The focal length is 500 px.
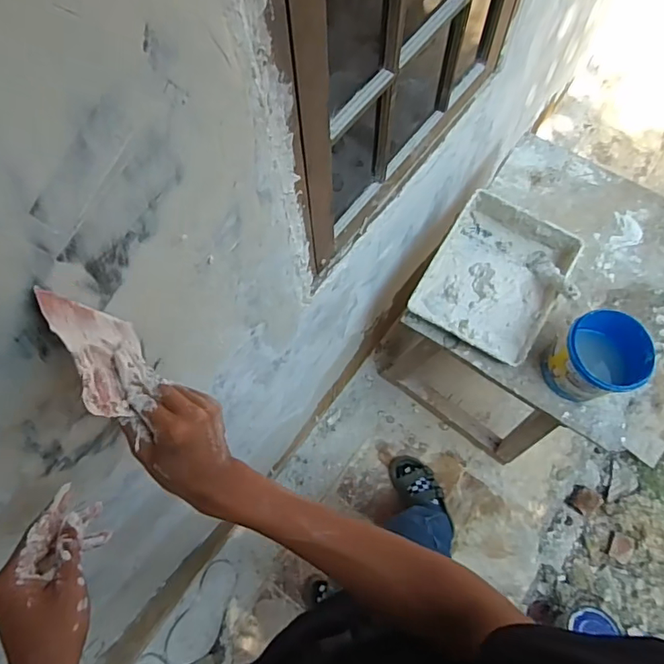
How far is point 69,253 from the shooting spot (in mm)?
381

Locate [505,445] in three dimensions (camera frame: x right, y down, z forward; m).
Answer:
(0.507, 0.332, 1.446)

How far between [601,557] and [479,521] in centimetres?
45.7

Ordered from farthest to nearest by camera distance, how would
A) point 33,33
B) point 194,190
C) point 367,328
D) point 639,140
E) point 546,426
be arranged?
point 639,140 → point 367,328 → point 546,426 → point 194,190 → point 33,33

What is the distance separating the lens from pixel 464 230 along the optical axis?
3.996ft

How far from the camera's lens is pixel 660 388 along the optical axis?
178.9 cm

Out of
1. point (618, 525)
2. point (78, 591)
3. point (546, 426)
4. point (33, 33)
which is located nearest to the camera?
point (33, 33)

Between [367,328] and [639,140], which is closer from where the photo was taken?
[367,328]

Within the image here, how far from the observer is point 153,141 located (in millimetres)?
385

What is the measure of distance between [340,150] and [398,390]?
76.0cm

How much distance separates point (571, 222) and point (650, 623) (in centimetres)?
125.0

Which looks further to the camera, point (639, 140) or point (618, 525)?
point (639, 140)

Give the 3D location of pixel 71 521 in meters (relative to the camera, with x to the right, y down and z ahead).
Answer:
(-0.219, 0.159, 0.417)

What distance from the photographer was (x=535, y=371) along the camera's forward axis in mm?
1093

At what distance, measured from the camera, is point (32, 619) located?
1.180 ft

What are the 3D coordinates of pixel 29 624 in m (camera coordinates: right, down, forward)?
(-0.219, 0.212, 0.359)

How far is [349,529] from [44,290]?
316mm

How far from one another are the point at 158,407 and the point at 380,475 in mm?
1224

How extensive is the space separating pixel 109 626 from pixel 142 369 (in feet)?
2.885

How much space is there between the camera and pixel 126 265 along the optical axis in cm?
44.1

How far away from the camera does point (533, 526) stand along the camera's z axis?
1.483m

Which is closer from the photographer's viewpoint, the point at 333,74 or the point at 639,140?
the point at 333,74

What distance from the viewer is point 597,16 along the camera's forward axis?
1700 mm
